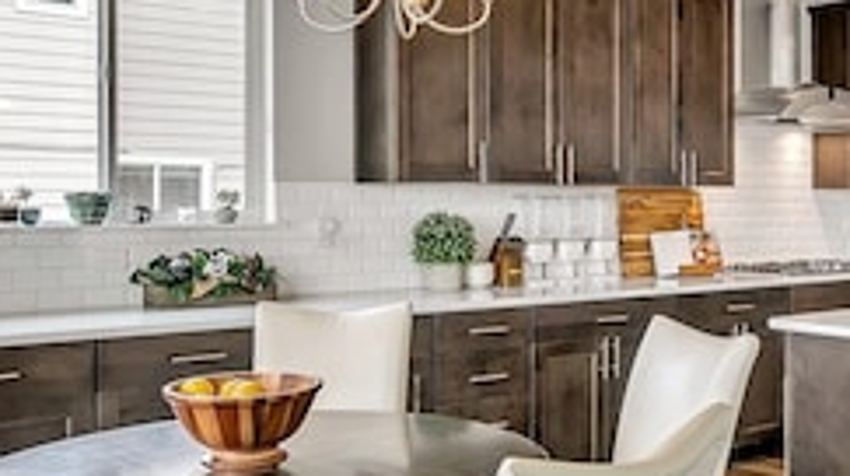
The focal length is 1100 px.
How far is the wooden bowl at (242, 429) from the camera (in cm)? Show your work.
Opposite edges: (164, 396), (322, 386)
Real size ~ 29.8 cm
Size in pixels = sqrt((322 - 164)**2 + (396 - 386)**2) = 158 px
Depth = focal length * real size / size in pixels = 1100 * 29.8 / 158 = 207.5 cm
